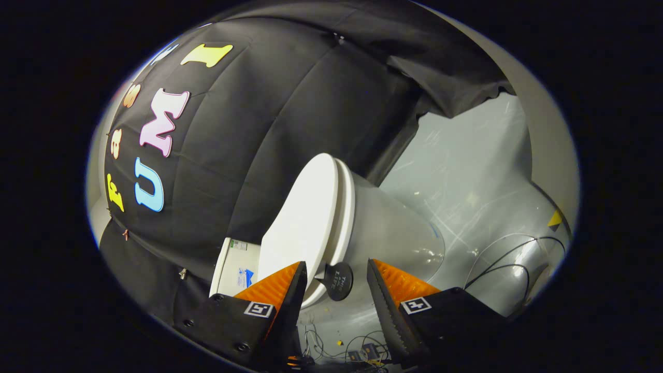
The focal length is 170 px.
Seen from the camera, the white tank at <233, 267> lies at a depth of 42.5 cm.
Looking at the grey scuffed floor at <466, 171> and the spot at pixel <273, 163>, the camera sits closer to the grey scuffed floor at <466, 171>.
The distance separating the white tank at <233, 267> and the grey scuffed floor at <466, 171> is roughly 90.2 cm.
Out of the spot at pixel <380, 119> and the black cloth wall at <249, 129>, the one further from the camera is the spot at pixel <380, 119>.
From where the picture was taken, the spot at pixel <249, 162> is about 63.8 cm away.
A string stretched from the spot at pixel <205, 146> to the black cloth wall at <249, 129> would measure 22.0 cm.
The spot at pixel <228, 88> appears at a camera distance of 45.1 cm.
Seen from the camera, the spot at pixel <379, 101> lies at a depth of 65.8 cm.
